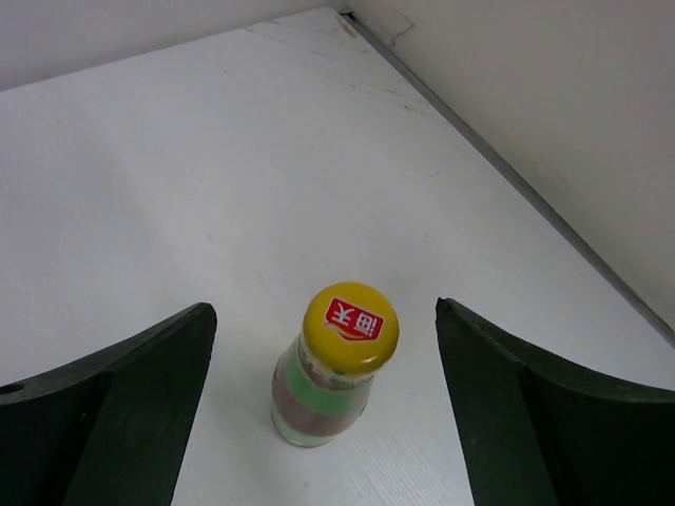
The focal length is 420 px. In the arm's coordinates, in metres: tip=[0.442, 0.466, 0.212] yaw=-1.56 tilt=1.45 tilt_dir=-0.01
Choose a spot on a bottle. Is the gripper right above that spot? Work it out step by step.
Bottle: pixel (322, 380)
Where the gripper would land: (325, 309)
Error right in the picture ≈ 0.001 m
Error up in the picture ≈ -0.020 m
Picture right, in the arm's axes = (cos(yaw), sin(yaw)) = (cos(-1.56), sin(-1.56)) = (0.011, -1.000)
Picture up, in the arm's axes = (-sin(yaw), cos(yaw)) = (1.000, 0.011)
Move = error right × picture right + error up × picture up = 0.001 × (0.011, -1.000) + (-0.020) × (1.000, 0.011) = (-0.020, -0.001) m
Target = tip + move = (0.442, 0.466) + (-0.020, -0.001) = (0.422, 0.465) m
Distance to move = √((-0.020)² + (-0.001)²) = 0.02002 m
Lined up (within 0.02 m)? 0.02002 ≥ 0.02, so no
